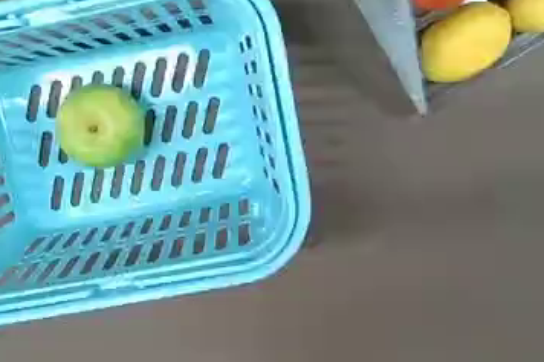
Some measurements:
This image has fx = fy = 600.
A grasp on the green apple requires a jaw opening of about 82mm.
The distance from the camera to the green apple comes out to 542mm.
